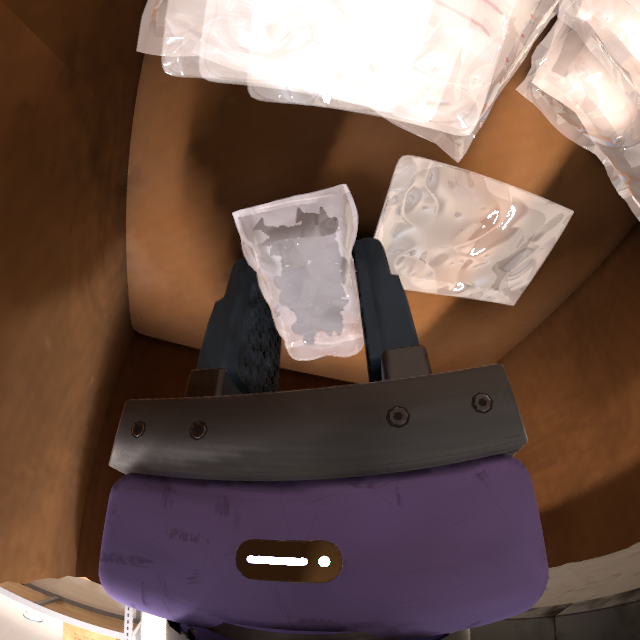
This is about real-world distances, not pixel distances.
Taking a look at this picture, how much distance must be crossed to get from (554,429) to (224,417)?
0.169m

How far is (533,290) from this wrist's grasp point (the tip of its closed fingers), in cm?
11.2

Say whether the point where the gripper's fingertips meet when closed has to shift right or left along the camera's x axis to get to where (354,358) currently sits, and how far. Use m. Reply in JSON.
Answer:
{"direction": "right", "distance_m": 0.022}

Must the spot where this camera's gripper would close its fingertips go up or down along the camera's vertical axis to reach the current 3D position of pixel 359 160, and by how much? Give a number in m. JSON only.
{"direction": "up", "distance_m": 0.038}

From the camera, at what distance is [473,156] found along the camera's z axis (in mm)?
94

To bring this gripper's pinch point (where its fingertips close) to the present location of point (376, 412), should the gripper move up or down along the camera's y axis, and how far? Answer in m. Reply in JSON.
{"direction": "down", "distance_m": 0.033}

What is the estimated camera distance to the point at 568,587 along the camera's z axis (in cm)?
20.9

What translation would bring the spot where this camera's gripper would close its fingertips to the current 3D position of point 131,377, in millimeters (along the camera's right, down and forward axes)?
(-96, 45, 19)

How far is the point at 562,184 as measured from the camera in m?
0.097

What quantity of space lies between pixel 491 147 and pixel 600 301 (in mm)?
106

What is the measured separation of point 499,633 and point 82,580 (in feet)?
7.536

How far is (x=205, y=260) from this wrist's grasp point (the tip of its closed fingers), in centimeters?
4.6

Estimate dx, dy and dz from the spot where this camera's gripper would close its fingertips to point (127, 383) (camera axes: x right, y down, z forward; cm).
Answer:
(-9.7, 4.7, 1.6)

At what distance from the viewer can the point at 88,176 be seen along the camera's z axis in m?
0.070

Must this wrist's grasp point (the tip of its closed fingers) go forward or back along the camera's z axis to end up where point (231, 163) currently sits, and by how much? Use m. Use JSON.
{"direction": "back", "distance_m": 0.033}

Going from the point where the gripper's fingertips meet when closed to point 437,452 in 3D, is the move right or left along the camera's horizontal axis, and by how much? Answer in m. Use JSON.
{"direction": "right", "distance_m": 0.024}

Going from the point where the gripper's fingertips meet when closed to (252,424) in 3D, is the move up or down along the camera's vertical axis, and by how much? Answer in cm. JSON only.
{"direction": "down", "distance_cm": 3.7}

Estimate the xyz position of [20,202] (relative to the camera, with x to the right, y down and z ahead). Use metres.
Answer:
(-0.064, -0.025, 0.045)

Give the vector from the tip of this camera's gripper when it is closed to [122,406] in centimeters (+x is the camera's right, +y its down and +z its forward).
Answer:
(-9.7, 5.8, 0.9)

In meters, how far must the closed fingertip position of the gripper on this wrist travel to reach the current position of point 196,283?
0.053
